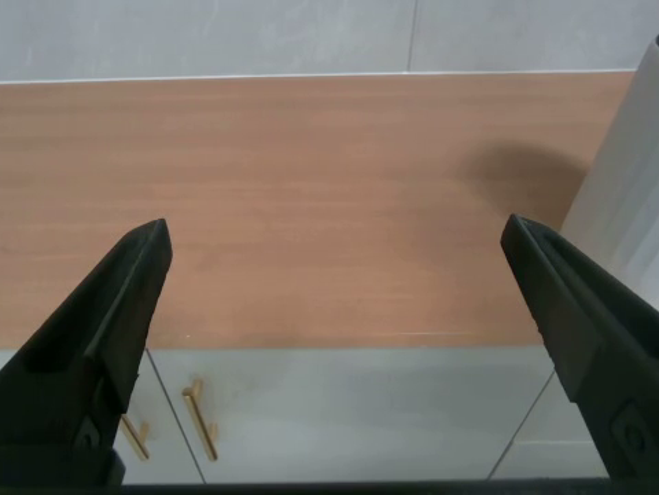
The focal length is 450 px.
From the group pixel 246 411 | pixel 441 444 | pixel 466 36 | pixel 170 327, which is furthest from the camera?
pixel 466 36

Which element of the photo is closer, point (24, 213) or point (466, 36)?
point (24, 213)

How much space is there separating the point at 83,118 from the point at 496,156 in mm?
614

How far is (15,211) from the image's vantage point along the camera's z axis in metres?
0.503

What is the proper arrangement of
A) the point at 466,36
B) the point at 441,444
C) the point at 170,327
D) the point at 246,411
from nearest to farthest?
the point at 170,327 < the point at 246,411 < the point at 441,444 < the point at 466,36

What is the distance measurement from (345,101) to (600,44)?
47.3 cm

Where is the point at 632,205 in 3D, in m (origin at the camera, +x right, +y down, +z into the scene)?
(0.236, -0.033, 0.359)

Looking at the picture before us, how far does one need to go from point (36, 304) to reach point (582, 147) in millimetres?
683

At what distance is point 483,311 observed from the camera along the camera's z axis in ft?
1.318

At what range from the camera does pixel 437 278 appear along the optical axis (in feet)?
1.415

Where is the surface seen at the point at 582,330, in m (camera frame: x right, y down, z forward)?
(0.051, 0.017, 0.093)

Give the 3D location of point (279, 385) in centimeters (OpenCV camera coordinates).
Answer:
(-4.8, 12.9, 41.7)

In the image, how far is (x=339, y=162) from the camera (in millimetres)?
585

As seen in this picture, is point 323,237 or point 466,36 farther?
point 466,36

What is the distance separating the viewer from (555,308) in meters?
0.103

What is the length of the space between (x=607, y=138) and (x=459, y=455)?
1.382 feet

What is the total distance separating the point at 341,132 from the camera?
0.646 metres

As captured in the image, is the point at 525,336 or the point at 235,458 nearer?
the point at 525,336

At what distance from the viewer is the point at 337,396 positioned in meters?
0.440

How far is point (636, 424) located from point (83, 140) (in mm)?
705

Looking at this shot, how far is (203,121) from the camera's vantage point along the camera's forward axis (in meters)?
0.669

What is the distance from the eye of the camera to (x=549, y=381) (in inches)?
17.59

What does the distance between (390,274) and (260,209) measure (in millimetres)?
171
